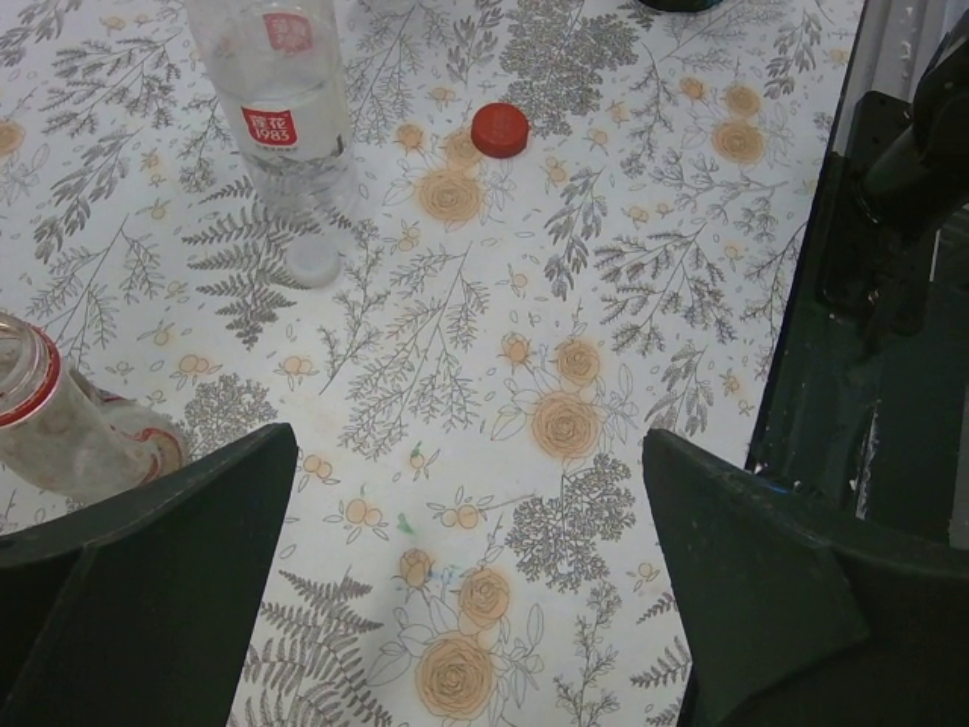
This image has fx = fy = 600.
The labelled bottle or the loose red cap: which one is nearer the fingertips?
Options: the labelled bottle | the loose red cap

the labelled bottle

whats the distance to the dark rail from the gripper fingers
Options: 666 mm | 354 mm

354 mm

